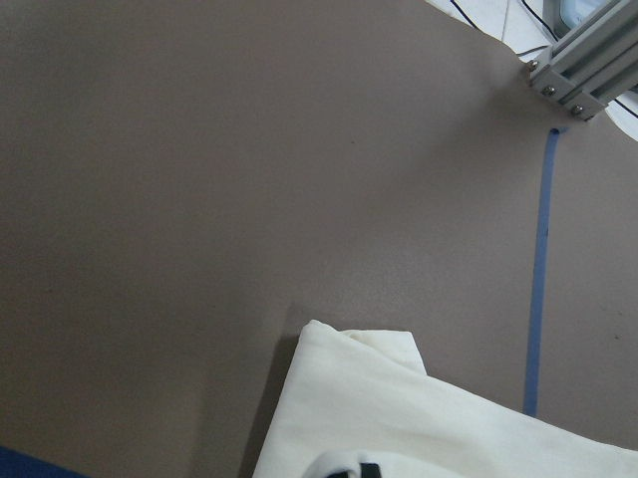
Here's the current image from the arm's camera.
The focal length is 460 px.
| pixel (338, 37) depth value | 334 mm. |
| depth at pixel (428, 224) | 301 mm. |
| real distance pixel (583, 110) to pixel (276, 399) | 358 mm. |
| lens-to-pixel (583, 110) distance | 398 mm. |
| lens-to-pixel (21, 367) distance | 189 mm. |
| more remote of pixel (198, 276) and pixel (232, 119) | Pixel (232, 119). |
